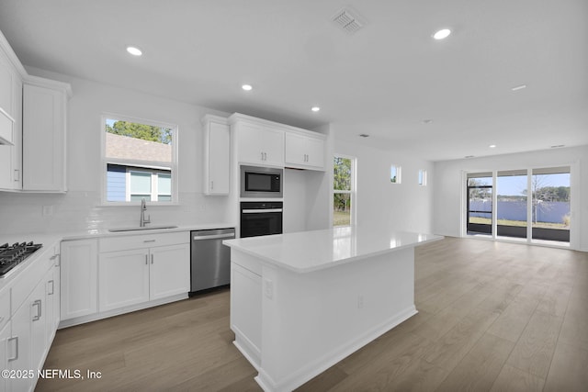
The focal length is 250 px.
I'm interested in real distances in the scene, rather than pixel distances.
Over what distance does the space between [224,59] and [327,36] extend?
1040 millimetres

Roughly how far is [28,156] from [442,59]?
13.4 feet

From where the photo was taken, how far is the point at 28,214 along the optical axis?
2662 millimetres

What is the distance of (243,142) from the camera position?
3.64 metres

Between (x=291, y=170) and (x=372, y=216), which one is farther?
(x=372, y=216)

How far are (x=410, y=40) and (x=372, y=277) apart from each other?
210 cm

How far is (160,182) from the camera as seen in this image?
3.50m

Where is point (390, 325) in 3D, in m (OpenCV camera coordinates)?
(0.97, 1.29, 2.52)

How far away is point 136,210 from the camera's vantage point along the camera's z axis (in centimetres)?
330

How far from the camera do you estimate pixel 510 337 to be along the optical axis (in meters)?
2.38

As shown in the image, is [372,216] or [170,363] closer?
[170,363]

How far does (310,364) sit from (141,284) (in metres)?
2.13

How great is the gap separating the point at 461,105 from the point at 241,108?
320 centimetres

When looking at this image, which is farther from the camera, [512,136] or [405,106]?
[512,136]

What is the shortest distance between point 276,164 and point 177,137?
57.8 inches

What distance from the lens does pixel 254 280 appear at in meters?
1.96

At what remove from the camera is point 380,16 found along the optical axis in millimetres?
1877

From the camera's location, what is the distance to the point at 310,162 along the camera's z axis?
4.39 meters

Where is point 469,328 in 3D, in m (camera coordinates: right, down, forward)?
(1.76, 1.33, 2.54)

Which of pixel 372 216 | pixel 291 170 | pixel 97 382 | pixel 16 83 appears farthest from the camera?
pixel 372 216

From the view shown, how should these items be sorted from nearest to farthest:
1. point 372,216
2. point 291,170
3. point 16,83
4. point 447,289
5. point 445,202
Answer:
point 16,83, point 447,289, point 291,170, point 372,216, point 445,202

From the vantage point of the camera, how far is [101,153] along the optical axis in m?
3.08

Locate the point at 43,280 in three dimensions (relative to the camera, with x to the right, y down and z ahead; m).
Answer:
(-1.85, 0.62, 1.86)
